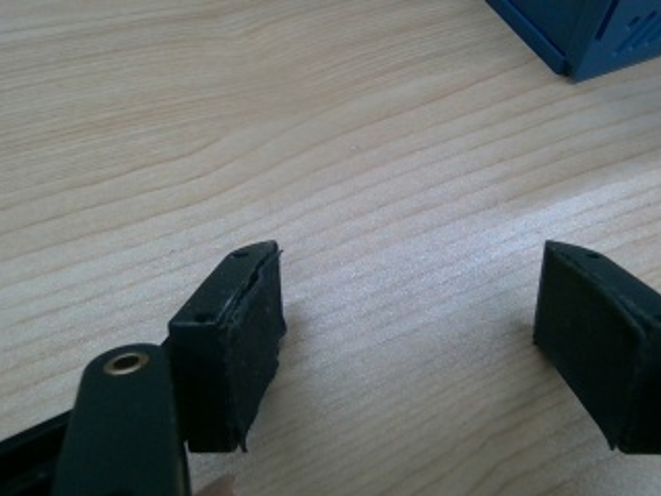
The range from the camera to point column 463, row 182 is 0.125 metres.
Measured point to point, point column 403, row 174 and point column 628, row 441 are 0.086 metres apart.
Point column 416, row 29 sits 0.161 metres from the camera.
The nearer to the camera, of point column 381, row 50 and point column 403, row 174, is point column 403, row 174.
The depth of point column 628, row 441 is 0.061 metres.
